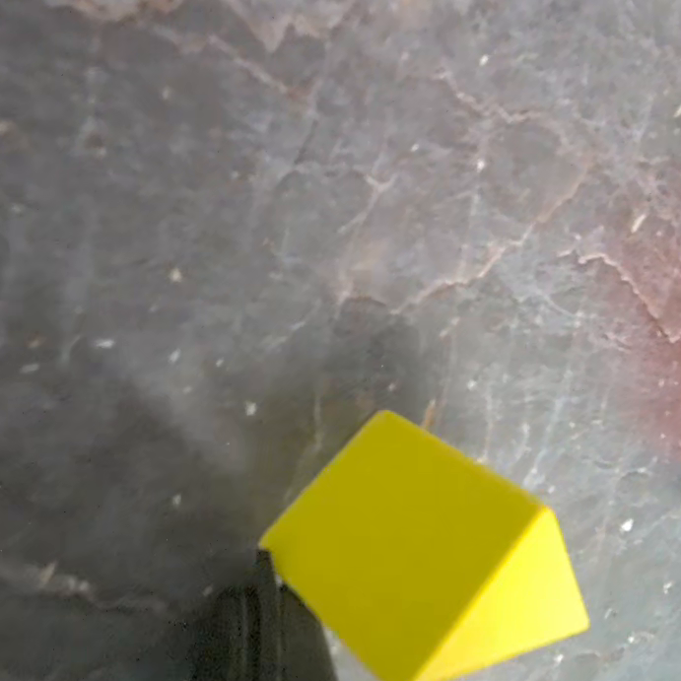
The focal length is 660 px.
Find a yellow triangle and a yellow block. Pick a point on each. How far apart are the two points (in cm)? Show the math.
Yellow triangle: pixel (523, 610), depth ≈ 8.6 cm
Yellow block: pixel (418, 549), depth ≈ 8.6 cm
Offset in the image plane ≈ 1.6 cm
Depth offset = 8.6 - 8.6 = 0.0 cm
Total distance = √(offset in the image plane² + depth offset²) = √(1.6² + 0.0²) = 1.6 cm
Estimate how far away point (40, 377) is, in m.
0.073
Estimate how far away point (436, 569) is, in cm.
8.4
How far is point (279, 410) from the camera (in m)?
0.093
